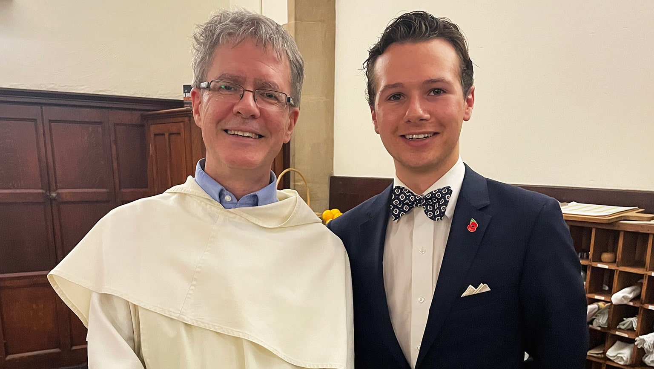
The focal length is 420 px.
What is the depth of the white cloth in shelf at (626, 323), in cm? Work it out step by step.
Edges: (616, 326), (636, 326)
Physical span ≈ 9.8 cm
Apparent span = 636 - 616 = 20 px
Distance from the camera = focal length * physical span / apparent span = 420 * 9.8 / 20 = 205.8 cm
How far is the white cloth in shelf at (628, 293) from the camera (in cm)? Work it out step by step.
Edges: (611, 302), (641, 286)
Physical span ≈ 16.3 cm
Apparent span = sqrt((641 - 611)^2 + (302 - 286)^2) = 34 px
Distance from the camera = focal length * physical span / apparent span = 420 * 16.3 / 34 = 201.4 cm
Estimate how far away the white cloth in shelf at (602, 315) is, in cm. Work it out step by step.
Edges: (606, 303), (603, 327)
Physical span ≈ 12.1 cm
Apparent span = sqrt((606 - 603)^2 + (327 - 303)^2) = 24 px
Distance from the camera = focal length * physical span / apparent span = 420 * 12.1 / 24 = 211.8 cm
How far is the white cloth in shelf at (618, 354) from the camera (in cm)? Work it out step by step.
Edges: (606, 352), (631, 357)
Physical span ≈ 12.6 cm
Apparent span = sqrt((631 - 606)^2 + (357 - 352)^2) = 25 px
Distance from the camera = focal length * physical span / apparent span = 420 * 12.6 / 25 = 211.7 cm
